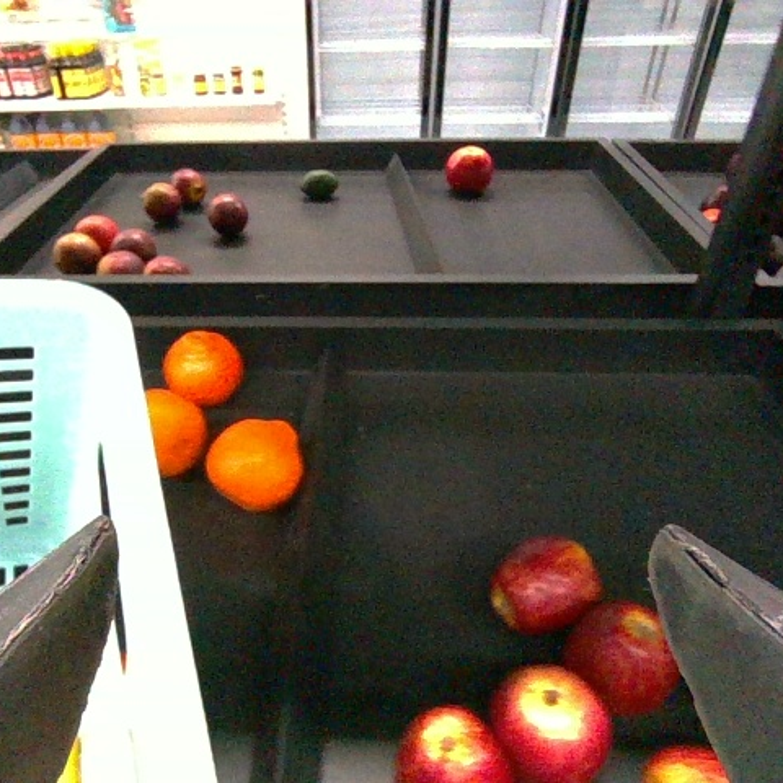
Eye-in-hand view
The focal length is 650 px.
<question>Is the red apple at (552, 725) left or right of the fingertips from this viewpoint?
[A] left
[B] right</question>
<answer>B</answer>
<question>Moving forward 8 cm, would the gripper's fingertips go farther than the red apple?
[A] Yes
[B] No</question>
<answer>B</answer>
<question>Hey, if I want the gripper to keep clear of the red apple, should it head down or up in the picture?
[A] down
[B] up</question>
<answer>B</answer>
